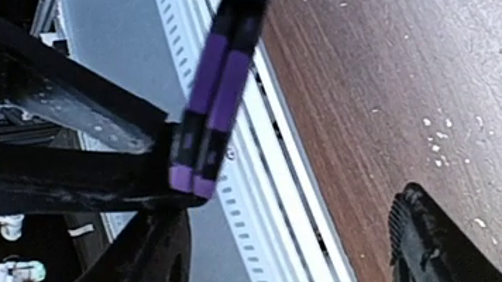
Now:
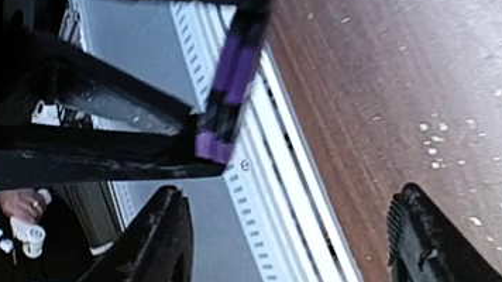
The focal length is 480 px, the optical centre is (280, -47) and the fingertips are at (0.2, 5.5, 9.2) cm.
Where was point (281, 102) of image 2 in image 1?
[270, 89]
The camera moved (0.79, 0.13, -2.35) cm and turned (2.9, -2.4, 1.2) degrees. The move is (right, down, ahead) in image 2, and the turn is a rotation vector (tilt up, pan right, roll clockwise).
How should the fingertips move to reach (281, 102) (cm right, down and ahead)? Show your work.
In image 1: (270, 89)
Lens distortion: too large to triangulate
Depth ≈ 35.1 cm
Right of the camera ≈ 0.1 cm
Down from the camera ≈ 11.3 cm
From the fingertips = (right, down, depth) − fingertips = (0.1, 11.3, 35.1) − (0.2, 5.5, 9.2) = (-0.1, 5.8, 25.9) cm
Would the fingertips close on that exact spot? no
